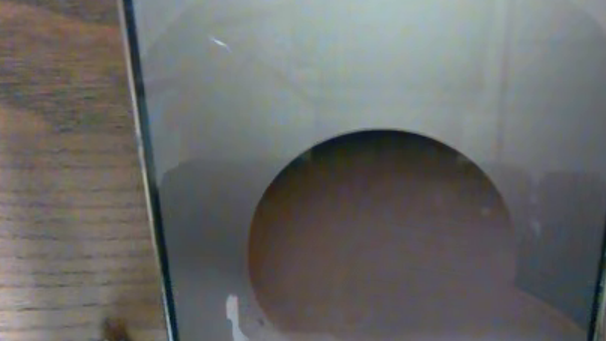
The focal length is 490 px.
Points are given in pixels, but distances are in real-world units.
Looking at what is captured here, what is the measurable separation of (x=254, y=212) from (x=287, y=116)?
0.017 metres

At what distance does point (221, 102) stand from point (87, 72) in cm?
2.6

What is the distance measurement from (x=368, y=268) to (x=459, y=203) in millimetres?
19

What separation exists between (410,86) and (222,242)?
0.040 m

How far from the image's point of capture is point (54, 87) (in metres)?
0.090

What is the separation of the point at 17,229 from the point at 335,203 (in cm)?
6.1

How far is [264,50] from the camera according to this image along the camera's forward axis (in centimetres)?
7.5

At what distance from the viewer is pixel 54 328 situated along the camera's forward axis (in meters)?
0.102

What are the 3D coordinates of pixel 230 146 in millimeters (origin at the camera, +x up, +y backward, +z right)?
(4, -79, -11)

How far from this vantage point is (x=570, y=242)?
7.5 centimetres

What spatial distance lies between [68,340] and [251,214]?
5.1 cm

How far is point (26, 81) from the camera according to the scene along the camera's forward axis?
0.090 meters

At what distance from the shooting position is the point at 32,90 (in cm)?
9.0

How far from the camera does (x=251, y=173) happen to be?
0.261 ft

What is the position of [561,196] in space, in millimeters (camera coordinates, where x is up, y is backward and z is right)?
(-4, -74, 42)

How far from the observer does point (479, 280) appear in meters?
0.079

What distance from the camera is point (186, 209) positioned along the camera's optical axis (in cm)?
8.3

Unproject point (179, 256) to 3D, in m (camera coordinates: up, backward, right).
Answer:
(-0.014, -0.085, -0.020)
